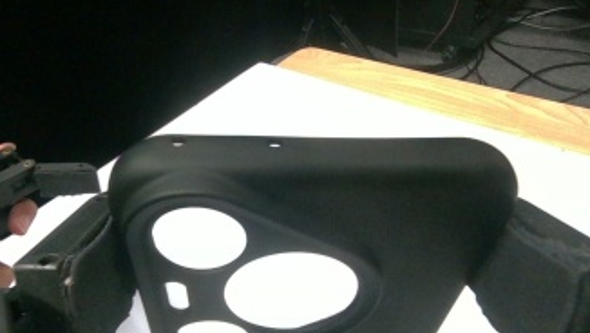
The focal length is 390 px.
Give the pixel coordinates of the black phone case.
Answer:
(312, 268)

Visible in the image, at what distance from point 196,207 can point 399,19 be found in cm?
166.3

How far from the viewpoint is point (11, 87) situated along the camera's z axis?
3.081ft

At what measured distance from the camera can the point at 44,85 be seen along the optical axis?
3.274 feet

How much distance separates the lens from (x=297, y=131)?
1.498 feet

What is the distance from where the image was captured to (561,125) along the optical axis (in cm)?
41.6

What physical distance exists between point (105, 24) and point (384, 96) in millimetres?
906

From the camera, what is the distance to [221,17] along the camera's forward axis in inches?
53.43

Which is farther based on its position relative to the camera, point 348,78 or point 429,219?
point 348,78

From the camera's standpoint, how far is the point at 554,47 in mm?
1611

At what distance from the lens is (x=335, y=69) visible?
0.580 m

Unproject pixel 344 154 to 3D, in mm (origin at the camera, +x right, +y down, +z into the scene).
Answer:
(9, -2, 74)

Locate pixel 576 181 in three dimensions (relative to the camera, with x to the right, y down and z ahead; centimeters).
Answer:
(22.6, 1.3, 33.7)

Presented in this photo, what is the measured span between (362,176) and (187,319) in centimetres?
5.2

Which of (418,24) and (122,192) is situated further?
(418,24)

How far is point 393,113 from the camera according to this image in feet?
1.473

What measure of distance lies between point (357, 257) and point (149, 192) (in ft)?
0.141

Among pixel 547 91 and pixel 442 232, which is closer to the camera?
pixel 442 232
